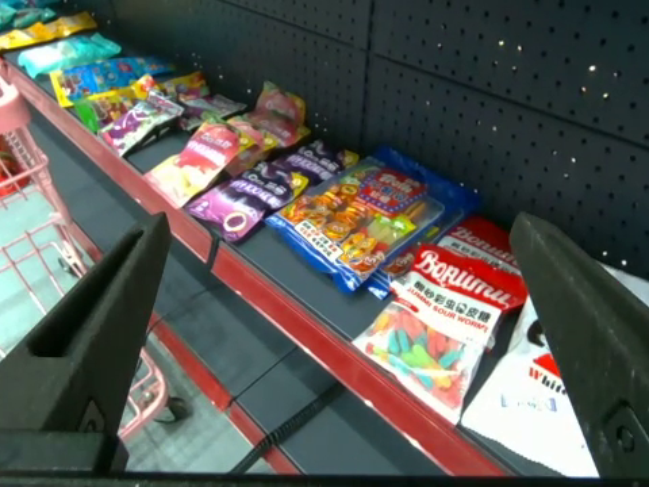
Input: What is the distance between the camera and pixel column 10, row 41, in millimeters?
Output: 1060 mm
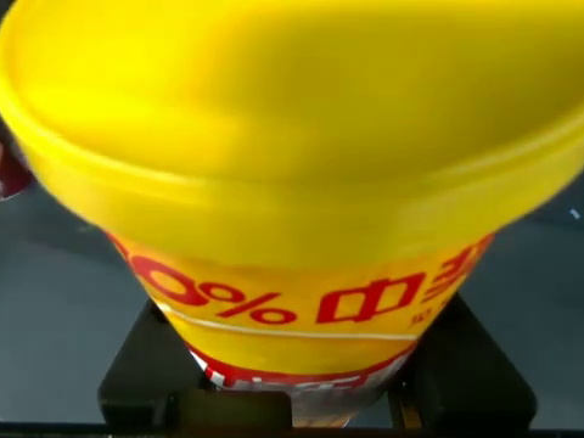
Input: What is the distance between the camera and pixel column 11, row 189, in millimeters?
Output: 363 mm
